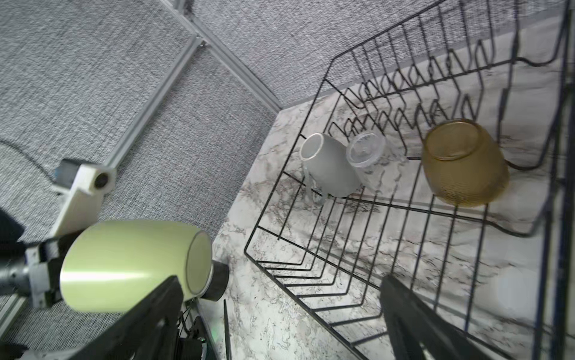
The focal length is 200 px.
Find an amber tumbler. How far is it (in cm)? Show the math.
Location: (466, 170)
Endpoints: (450, 122), (477, 205)
Apparent size = √((477 - 450)² + (205 - 122)²) = 87 px
Real size ≈ 9.4 cm
Distance from the camera = focal length × real size / apparent size = 200 × 9.4 / 87 = 21.6 cm
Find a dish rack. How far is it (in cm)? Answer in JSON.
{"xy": [326, 250], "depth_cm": 38.5}
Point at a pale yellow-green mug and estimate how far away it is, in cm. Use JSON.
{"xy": [122, 256], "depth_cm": 16.8}
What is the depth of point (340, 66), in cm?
56.3
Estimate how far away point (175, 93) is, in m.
0.71
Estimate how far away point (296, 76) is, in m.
0.70
